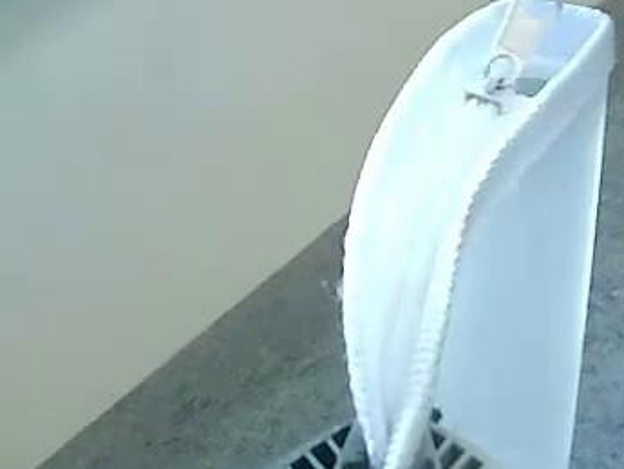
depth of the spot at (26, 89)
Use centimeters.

47.3 cm

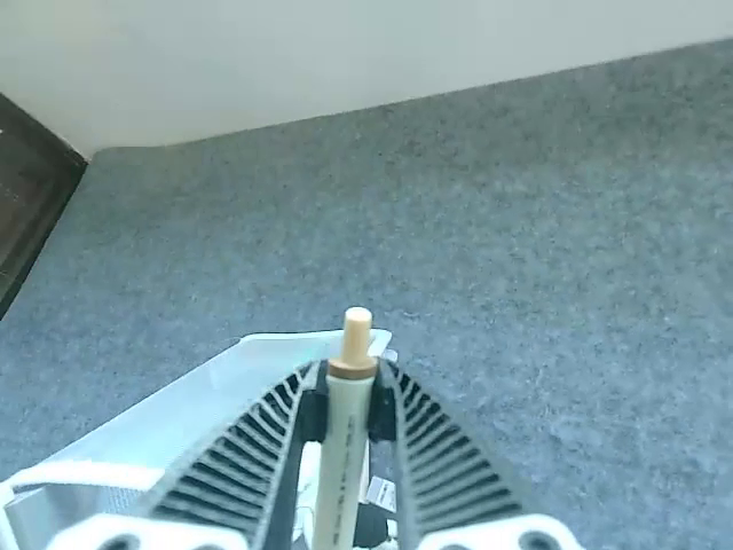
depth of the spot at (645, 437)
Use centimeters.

30.0 cm

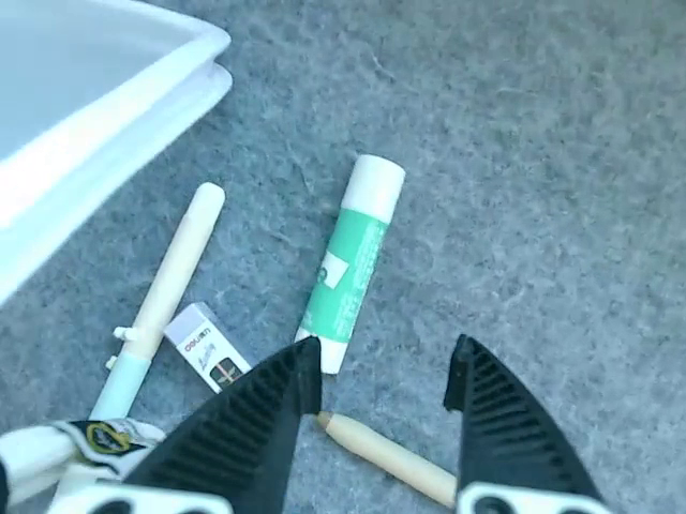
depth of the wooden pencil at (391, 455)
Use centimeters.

18.6 cm

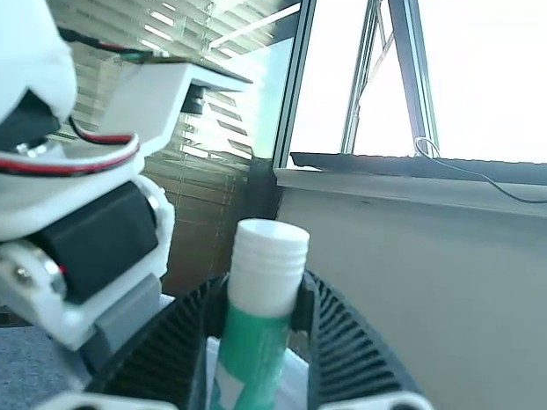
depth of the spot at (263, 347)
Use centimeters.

11.3 cm

